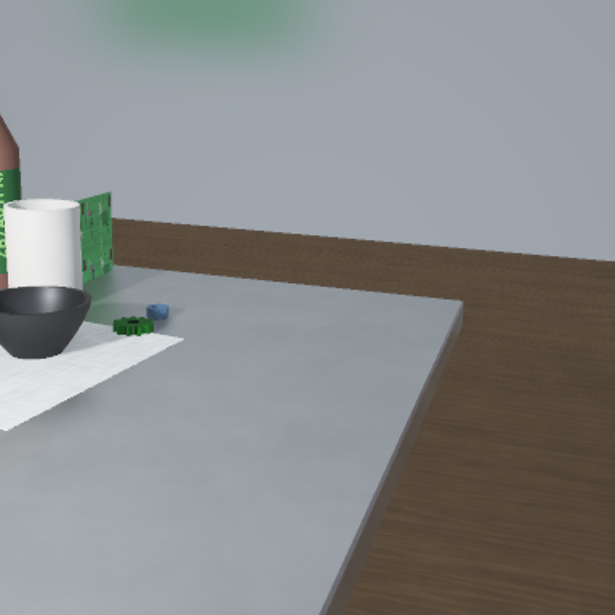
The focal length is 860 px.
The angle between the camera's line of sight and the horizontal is 16°.
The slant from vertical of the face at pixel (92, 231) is 0°.
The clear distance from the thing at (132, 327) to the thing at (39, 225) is 0.07 metres.
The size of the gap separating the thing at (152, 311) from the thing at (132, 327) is 0.02 metres.
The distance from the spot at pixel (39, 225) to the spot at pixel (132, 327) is 0.13 metres.
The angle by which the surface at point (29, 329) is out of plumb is 25°.
